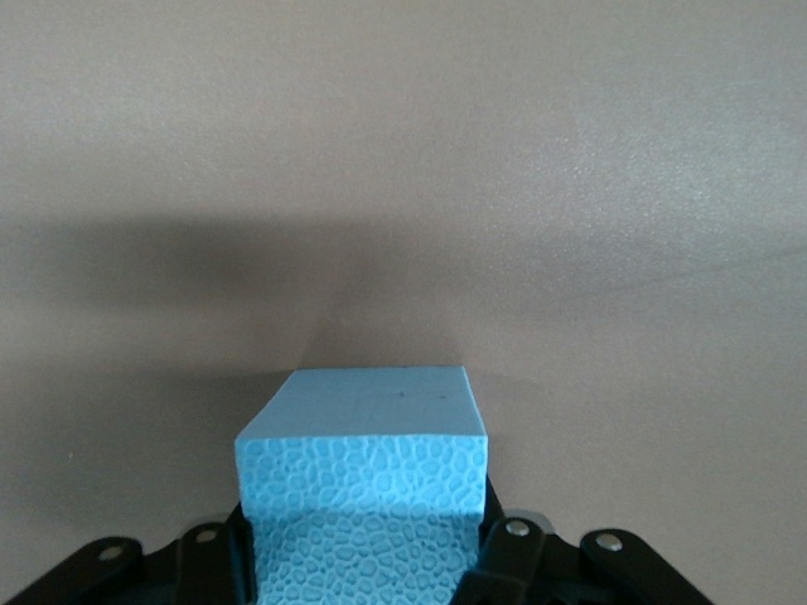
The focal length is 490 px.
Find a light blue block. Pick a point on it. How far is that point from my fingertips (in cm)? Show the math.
Where the fingertips would meet: pixel (374, 482), depth ≈ 16.4 cm
Light blue block: pixel (362, 463), depth ≈ 11.1 cm
Ahead = object depth − fingertip depth = 11.1 − 16.4 = -5.3 cm
Right of the fingertips ≈ 0.1 cm
Down from the fingertips ≈ -2.4 cm
Distance = √(ahead² + right² + down²) = √((-5.3)² + 0.1² + (-2.4)²) = 5.8 cm
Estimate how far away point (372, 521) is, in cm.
11.2
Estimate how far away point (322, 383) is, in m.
0.152
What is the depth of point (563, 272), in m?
0.161
